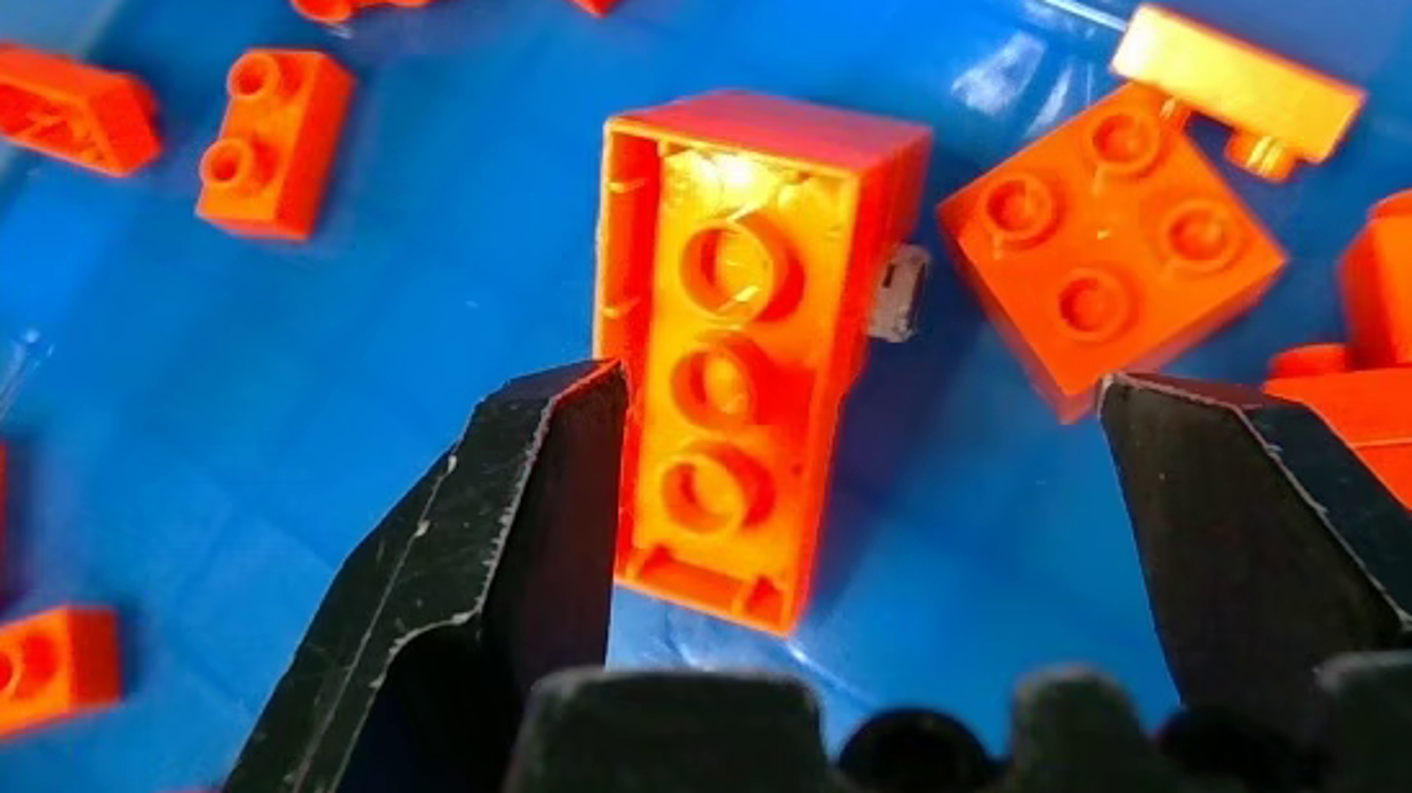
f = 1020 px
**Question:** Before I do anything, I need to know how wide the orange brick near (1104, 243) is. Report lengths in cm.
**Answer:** 3.4 cm

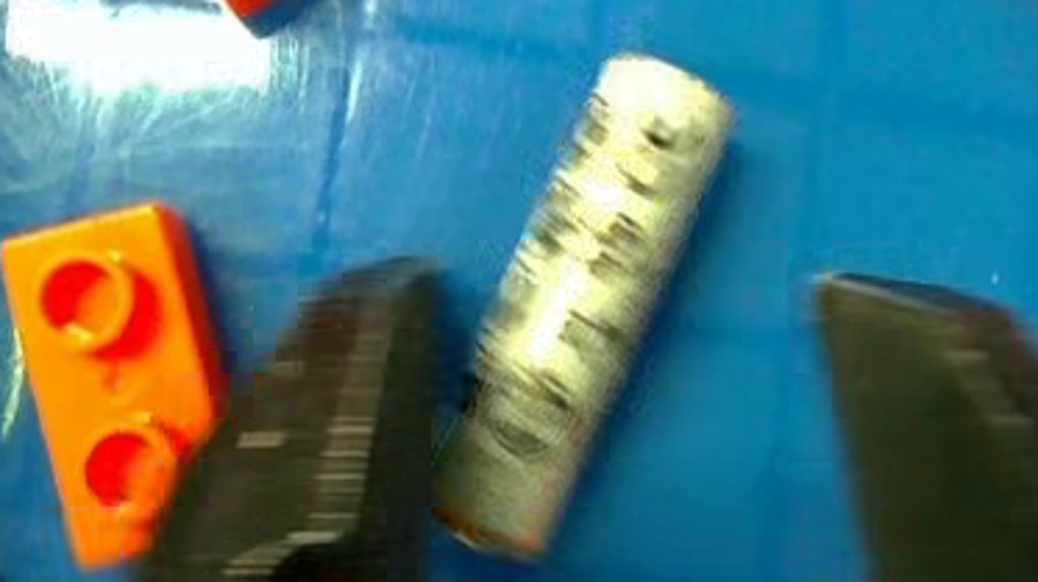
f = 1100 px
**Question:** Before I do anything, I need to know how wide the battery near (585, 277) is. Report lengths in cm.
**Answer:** 1.4 cm

